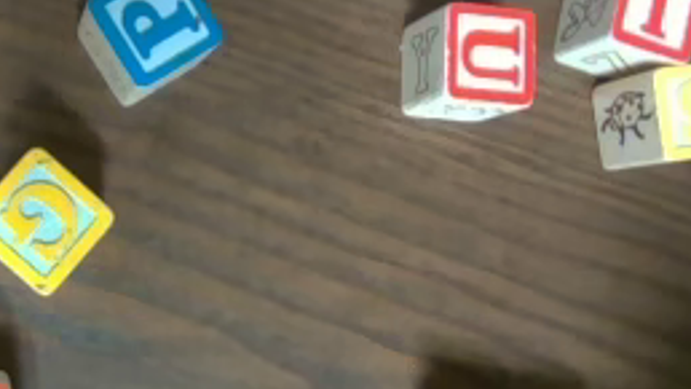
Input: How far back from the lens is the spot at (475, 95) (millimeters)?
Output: 280 mm
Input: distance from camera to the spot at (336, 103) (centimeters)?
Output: 29.5 cm
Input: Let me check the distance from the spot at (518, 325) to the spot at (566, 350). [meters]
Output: 0.021 m
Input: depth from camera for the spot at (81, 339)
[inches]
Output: 10.1 in
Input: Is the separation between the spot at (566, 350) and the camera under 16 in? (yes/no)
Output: yes
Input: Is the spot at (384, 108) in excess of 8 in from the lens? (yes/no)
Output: yes
